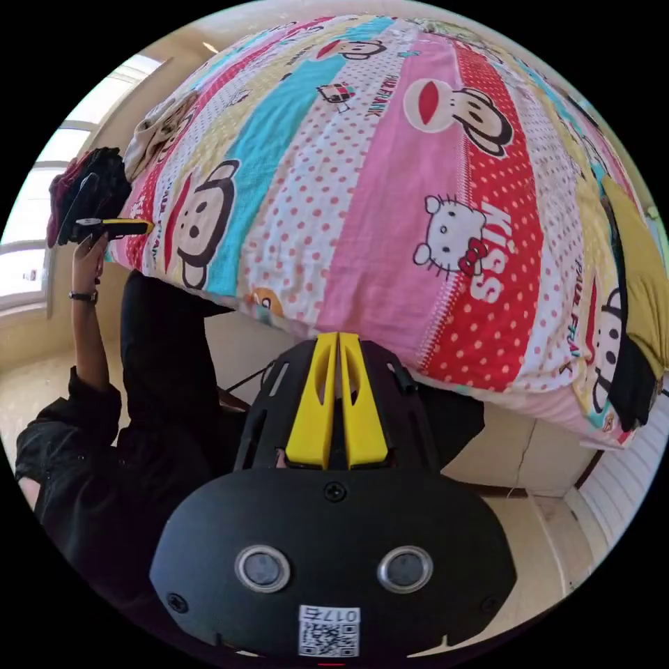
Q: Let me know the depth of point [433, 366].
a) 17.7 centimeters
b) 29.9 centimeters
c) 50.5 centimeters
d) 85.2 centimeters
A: a
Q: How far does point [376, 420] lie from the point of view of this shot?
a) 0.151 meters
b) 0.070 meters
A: b
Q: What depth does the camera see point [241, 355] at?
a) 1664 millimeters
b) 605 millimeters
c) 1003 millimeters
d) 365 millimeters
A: c
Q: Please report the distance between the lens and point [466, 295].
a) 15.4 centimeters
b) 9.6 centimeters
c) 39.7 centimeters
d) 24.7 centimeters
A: a
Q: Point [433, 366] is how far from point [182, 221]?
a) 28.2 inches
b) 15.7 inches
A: b
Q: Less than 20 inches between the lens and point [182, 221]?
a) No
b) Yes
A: b
